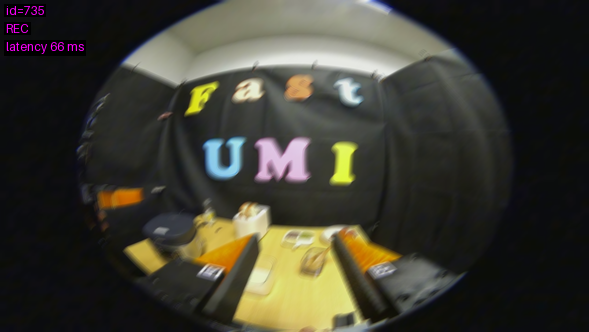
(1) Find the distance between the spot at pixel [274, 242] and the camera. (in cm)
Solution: 67.4
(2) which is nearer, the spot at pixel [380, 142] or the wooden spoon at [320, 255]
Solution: wooden spoon at [320, 255]
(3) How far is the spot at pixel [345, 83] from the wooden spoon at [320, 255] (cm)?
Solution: 133.0
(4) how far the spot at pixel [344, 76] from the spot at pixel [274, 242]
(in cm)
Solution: 147.7
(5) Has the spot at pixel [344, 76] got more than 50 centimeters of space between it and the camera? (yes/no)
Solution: yes
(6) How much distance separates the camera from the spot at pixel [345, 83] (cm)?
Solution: 99.6
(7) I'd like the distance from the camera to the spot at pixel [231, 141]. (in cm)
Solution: 95.1
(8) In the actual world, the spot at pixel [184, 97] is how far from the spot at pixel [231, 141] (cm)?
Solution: 66.3
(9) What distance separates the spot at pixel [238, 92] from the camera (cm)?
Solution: 93.4
